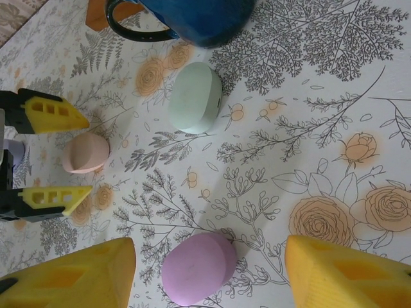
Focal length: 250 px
How far is the blue mug at (193, 19) beyond where the jaws currently end, along the gripper axis?
152 millimeters

Give the depth of the purple case at (198, 266) relative to the camera.
173 millimeters

Is the blue mug at (193, 19) left or right of the robot hand?
left

Across and up/down, how far is the mint-green case at (196, 97) from where the TCP is pointing?
9 millimeters left, then 27 millimeters up

To get my fingers lined up with the purple case at (198, 266), which way and how far do I move sideways?
7 millimeters left

Vertical offset of the purple case at (198, 266) w.r.t. gripper axis, gripper frame.
72 millimeters down

